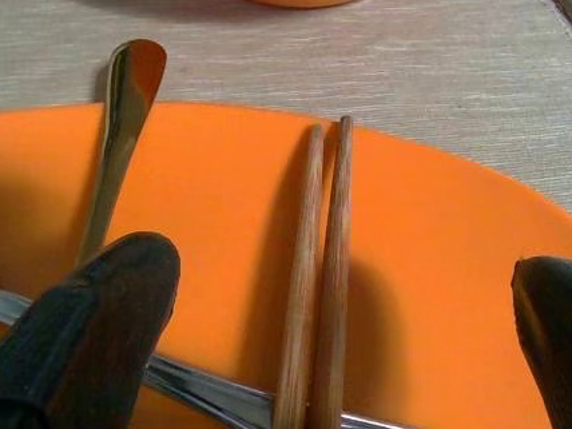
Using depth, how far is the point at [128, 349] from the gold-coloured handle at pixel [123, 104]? That's roughly 0.117 meters.
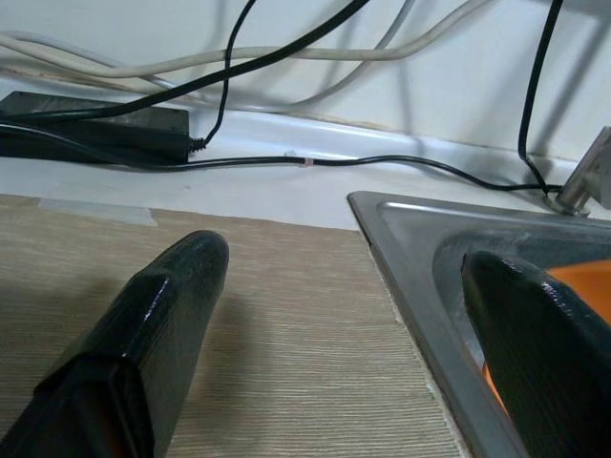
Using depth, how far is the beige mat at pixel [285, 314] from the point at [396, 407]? That's roughly 0.073 meters.
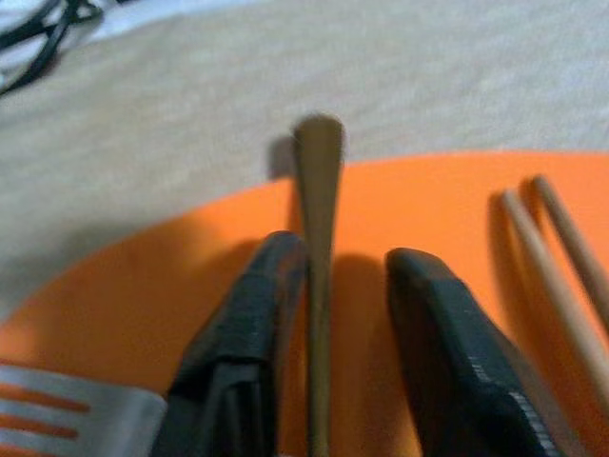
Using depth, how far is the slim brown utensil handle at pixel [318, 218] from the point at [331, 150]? That's roughly 0.034 meters.
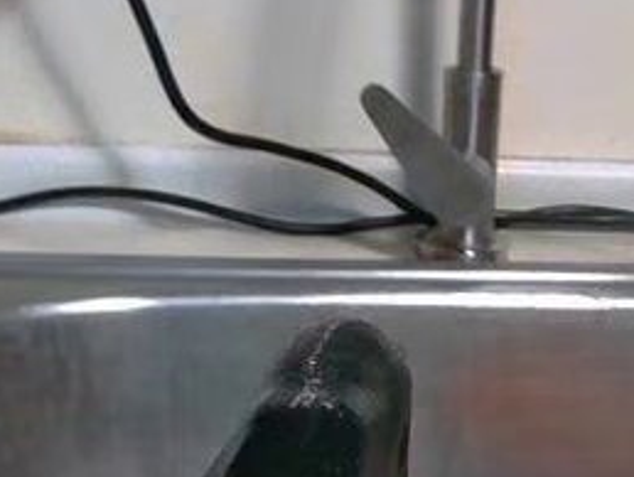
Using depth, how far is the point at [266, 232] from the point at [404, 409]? That's roughly 0.420 meters.
